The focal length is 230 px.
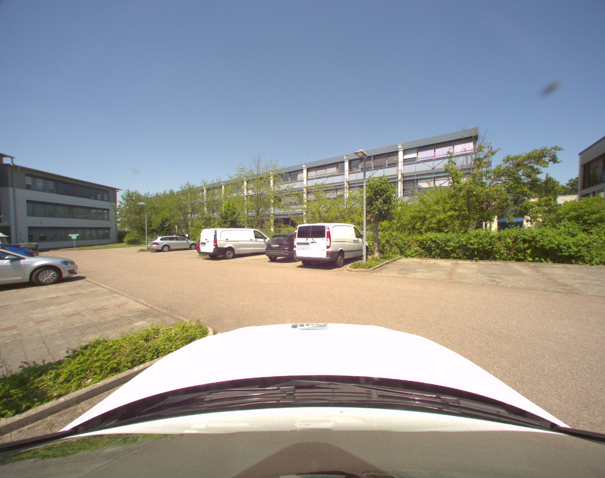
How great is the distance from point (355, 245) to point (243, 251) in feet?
24.2

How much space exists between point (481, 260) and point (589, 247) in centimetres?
334

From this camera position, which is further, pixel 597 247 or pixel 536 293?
pixel 597 247

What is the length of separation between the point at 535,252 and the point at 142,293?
47.3ft

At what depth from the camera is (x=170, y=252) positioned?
822 inches

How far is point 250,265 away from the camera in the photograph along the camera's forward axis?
35.3ft

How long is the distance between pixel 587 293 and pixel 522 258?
5.40 m

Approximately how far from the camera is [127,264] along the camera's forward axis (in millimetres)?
12812

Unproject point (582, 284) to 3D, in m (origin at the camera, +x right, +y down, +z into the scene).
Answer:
(7.11, 1.19, 5.84)

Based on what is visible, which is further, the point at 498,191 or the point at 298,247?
the point at 498,191

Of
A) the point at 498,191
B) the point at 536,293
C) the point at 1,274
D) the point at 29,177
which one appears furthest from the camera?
the point at 29,177

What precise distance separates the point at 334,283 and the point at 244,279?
121 inches

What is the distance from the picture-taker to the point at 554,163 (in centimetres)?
1106

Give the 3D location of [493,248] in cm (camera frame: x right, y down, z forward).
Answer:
(839, 50, 1016)

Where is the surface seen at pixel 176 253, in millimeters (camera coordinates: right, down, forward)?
(-11034, 1320, 19166)

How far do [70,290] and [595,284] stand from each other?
48.0 feet

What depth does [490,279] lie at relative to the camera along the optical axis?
6695 millimetres

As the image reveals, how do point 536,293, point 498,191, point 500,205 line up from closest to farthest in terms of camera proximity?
point 536,293 < point 498,191 < point 500,205

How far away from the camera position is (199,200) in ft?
117

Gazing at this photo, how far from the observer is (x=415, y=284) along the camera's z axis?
250 inches

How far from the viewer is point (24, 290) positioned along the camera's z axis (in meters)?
7.06

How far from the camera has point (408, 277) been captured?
23.9 ft

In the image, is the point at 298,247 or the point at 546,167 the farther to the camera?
the point at 546,167
